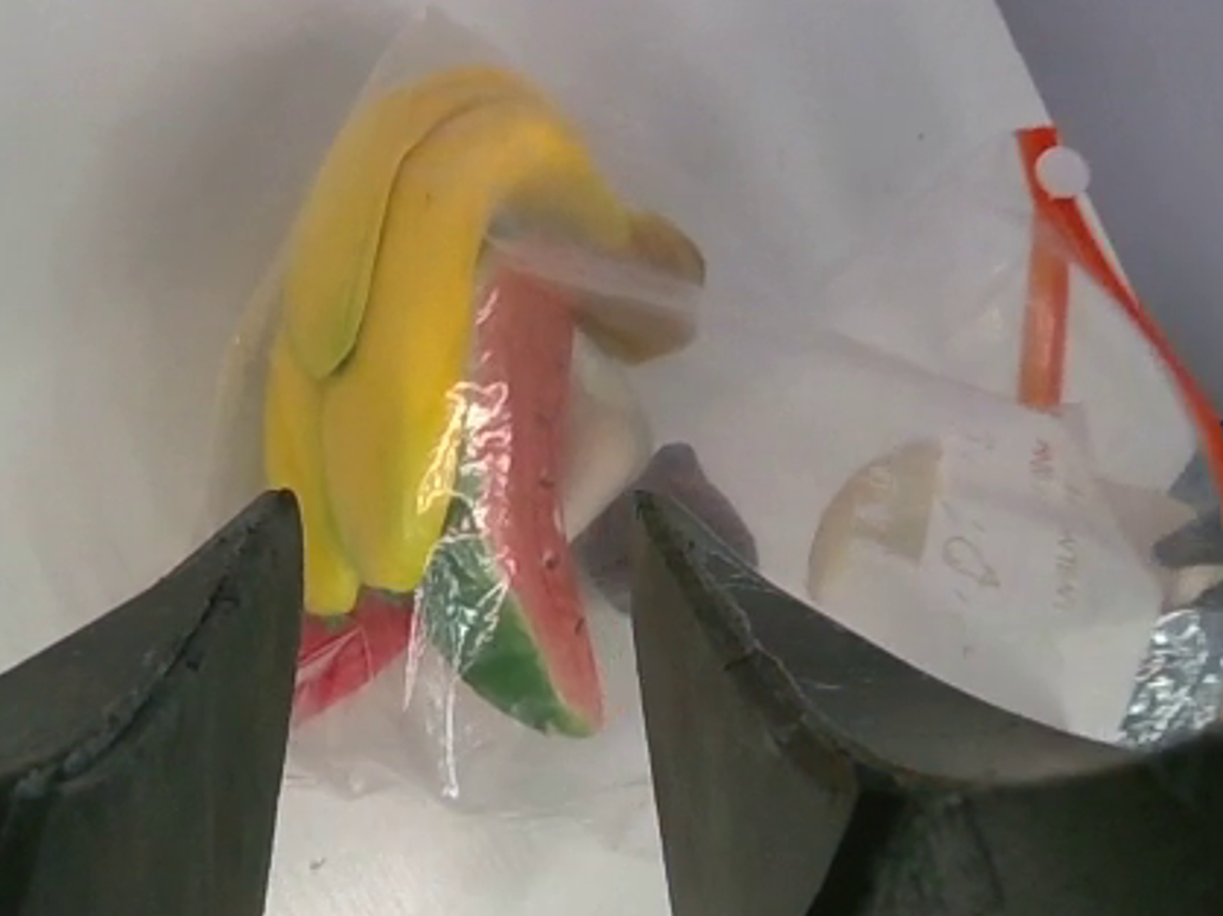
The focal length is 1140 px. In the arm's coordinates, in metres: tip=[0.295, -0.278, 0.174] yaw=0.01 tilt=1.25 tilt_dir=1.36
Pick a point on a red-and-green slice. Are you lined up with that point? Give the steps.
Red-and-green slice: at (518, 558)
Going straight down, the gripper lands at: (101, 628)
Error right in the image ≈ 0.081 m
Error up in the image ≈ 0.015 m
Image right, in the arm's axes = (cos(yaw), sin(yaw)) = (cos(0.01), sin(0.01)) = (1.000, 0.010)
Image up, in the arm's axes = (-sin(yaw), cos(yaw)) = (-0.010, 1.000)
Move = error right * image right + error up * image up = 0.081 * (1.000, 0.010) + 0.015 * (-0.010, 1.000) = (0.081, 0.016) m
Target = tip + move = (0.295, -0.278) + (0.081, 0.016) = (0.376, -0.262) m
Length of the move = sqrt(0.081^2 + 0.016^2) = 0.083 m
Lined up (within 0.02 m)? 0.083 >= 0.02, so no
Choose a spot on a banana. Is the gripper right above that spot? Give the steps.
Banana: at (401, 304)
Going straight down, the gripper lands at: (101, 628)
Error right in the image ≈ 0.043 m
Error up in the image ≈ 0.072 m
Image right, in the arm's axes = (cos(yaw), sin(yaw)) = (cos(0.01), sin(0.01)) = (1.000, 0.010)
Image up, in the arm's axes = (-sin(yaw), cos(yaw)) = (-0.010, 1.000)
Move = error right * image right + error up * image up = 0.043 * (1.000, 0.010) + 0.072 * (-0.010, 1.000) = (0.042, 0.072) m
Target = tip + move = (0.295, -0.278) + (0.042, 0.072) = (0.337, -0.206) m
Length of the move = sqrt(0.042^2 + 0.072^2) = 0.083 m
Lined up (within 0.02 m)? 0.083 >= 0.02, so no
